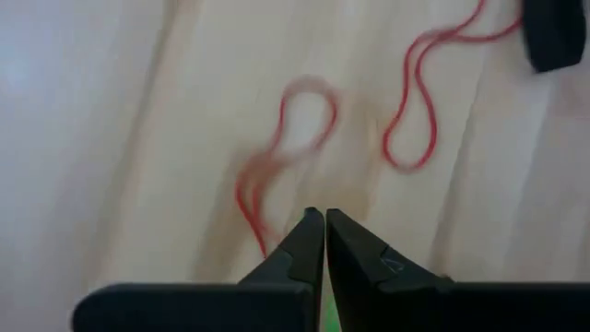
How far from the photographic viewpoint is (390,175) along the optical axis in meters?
0.18

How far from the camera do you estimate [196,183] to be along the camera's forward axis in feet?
0.56

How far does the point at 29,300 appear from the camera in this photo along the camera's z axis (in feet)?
0.54

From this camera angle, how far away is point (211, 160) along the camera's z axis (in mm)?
172

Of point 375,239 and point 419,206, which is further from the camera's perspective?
point 419,206

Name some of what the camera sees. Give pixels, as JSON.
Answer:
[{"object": "pinched red band", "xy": [253, 199]}]

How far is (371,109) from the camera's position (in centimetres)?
17.9

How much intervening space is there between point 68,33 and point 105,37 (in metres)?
0.02

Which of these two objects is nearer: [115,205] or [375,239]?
[375,239]

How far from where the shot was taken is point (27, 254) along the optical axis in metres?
0.17

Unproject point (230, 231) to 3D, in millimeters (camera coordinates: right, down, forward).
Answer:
(-38, 36, 172)

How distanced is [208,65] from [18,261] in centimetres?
15.2

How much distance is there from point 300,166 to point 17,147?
16.0 cm

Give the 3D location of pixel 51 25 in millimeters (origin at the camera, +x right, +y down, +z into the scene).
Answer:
(-140, -82, 168)

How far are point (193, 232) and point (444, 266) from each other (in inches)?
5.93

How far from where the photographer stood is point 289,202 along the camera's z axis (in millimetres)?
175

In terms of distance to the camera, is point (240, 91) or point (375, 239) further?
point (240, 91)

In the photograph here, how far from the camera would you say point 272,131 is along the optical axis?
0.17 meters
